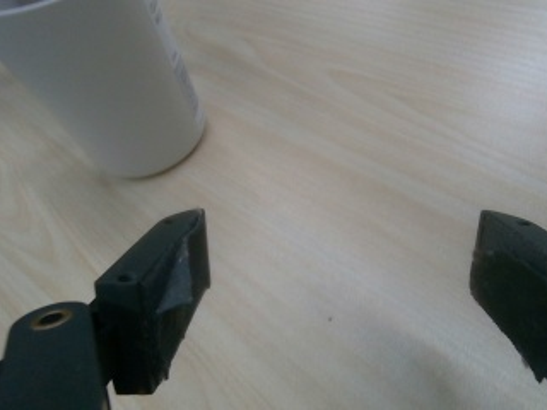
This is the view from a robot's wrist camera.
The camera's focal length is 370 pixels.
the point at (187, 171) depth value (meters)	0.221
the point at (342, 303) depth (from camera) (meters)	0.156
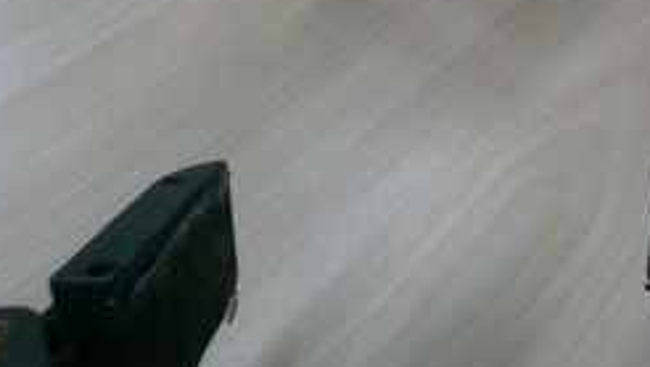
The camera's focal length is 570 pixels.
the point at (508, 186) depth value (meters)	0.146
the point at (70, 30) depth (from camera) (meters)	0.181
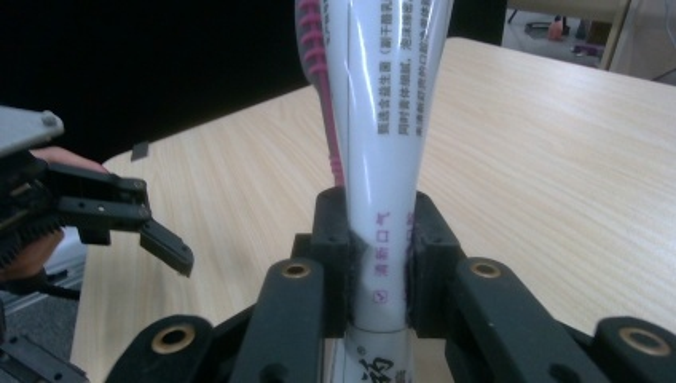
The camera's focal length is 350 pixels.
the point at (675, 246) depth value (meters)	0.219
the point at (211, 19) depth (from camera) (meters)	0.554
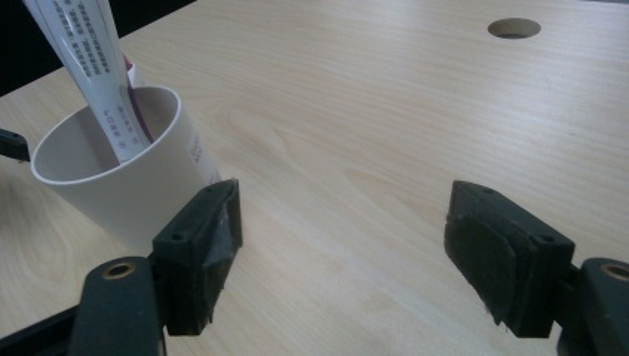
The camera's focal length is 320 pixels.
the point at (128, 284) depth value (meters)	0.060
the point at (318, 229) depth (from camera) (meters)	0.219
